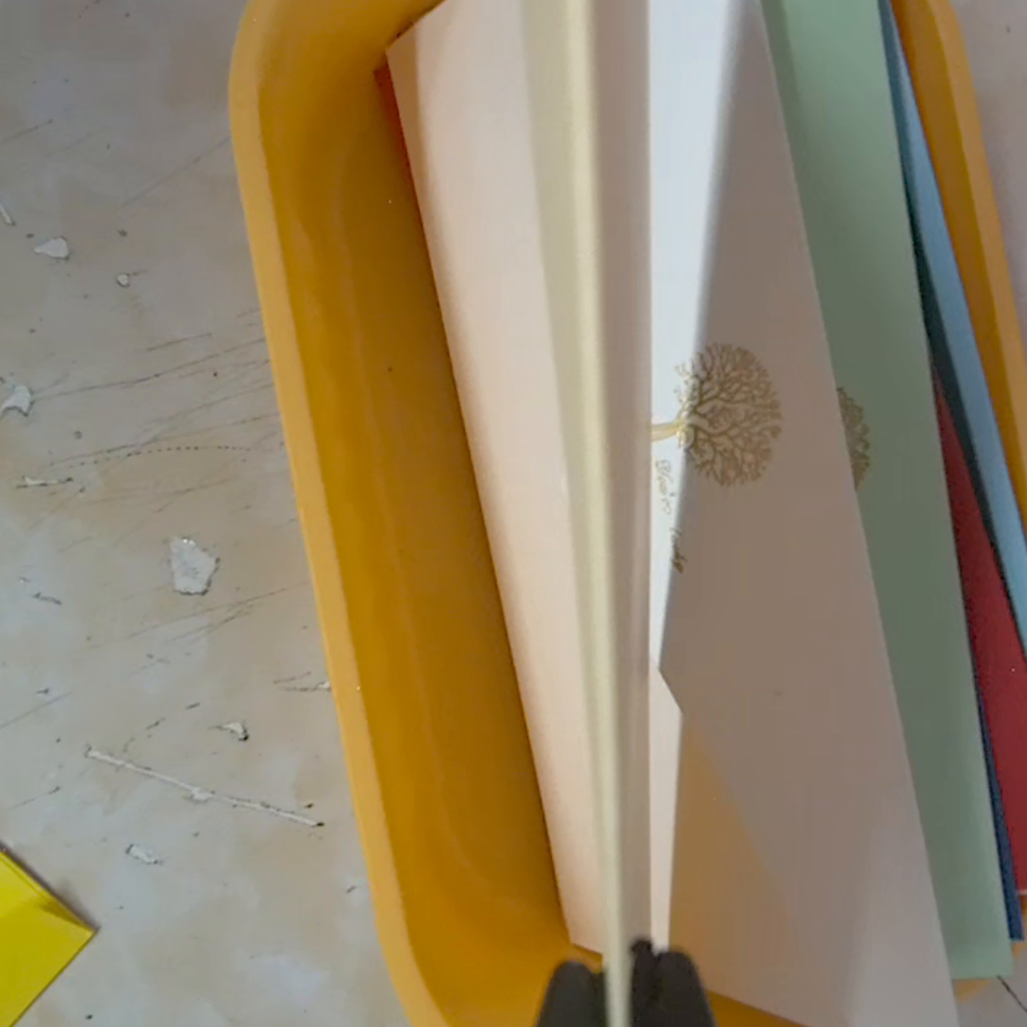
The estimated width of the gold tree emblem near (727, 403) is 21 millimetres.
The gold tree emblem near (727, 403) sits 186 millimetres from the camera.
